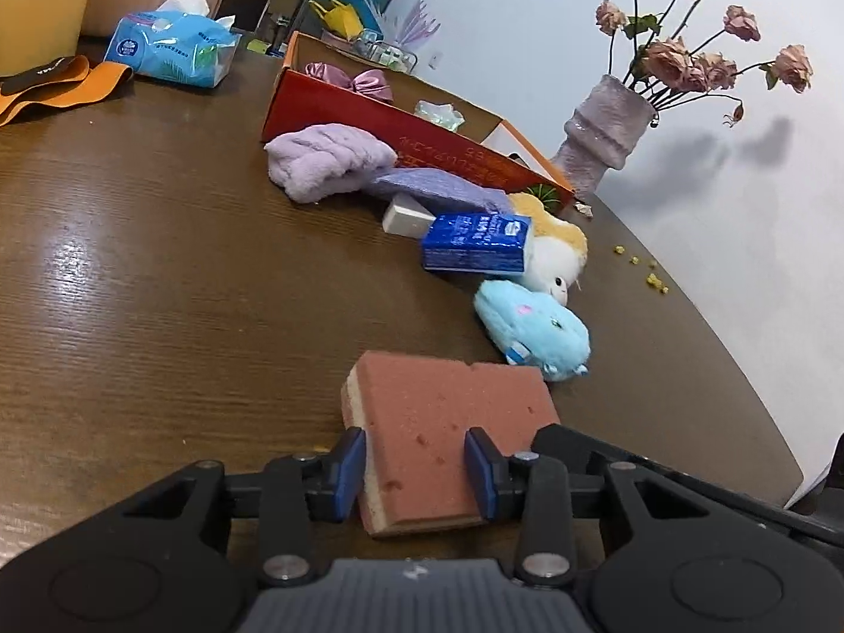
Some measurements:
Q: depth check: moving the pink sponge to the blue tissue pack, does it go closer to the camera or farther from it?
A: farther
Q: Which direction, right or left, would a robot push the small blue carton at pixel [476, 243] to get it to the lilac towel at pixel [330, 160]?
A: left
Q: Which way across the photo must the blue tissue pack be dragged so that it reaches the long red cardboard box at pixel [396, 136]? Answer right or left.
A: right
Q: Does the pink satin bow lie farther from the camera than the lilac towel at pixel [330, 160], or closer to it?
A: farther
Q: In the image, to move the pink sponge to the pink satin bow, is the direction down or up?
A: up
Q: Along the camera's axes, how far is it from the long red cardboard box at pixel [396, 136] to the pink satin bow at pixel [360, 80] in each of left/right, up/down and forward/back? Give it in centimetres.
A: left 5.1, up 13.3, forward 10.9
Q: Moving the pink sponge toward the blue tissue pack: is that a move to the left or to the right in this view?
A: left
